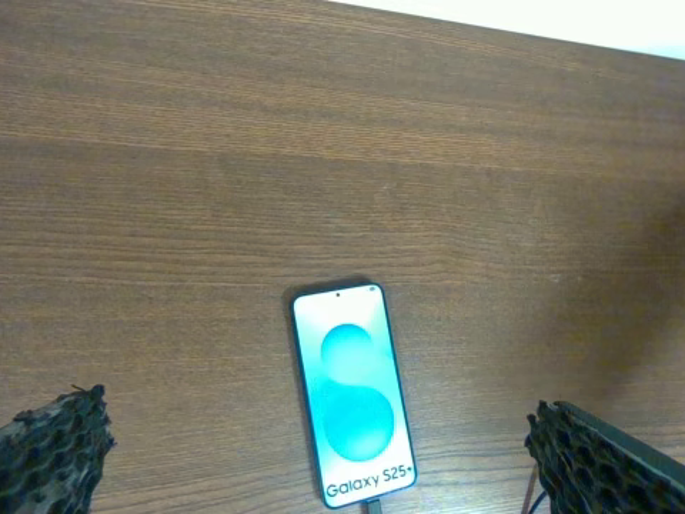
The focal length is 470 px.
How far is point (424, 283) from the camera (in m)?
0.392
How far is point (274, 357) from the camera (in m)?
0.348
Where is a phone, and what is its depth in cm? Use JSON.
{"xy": [343, 327], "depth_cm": 35.6}
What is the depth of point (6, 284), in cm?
30.8
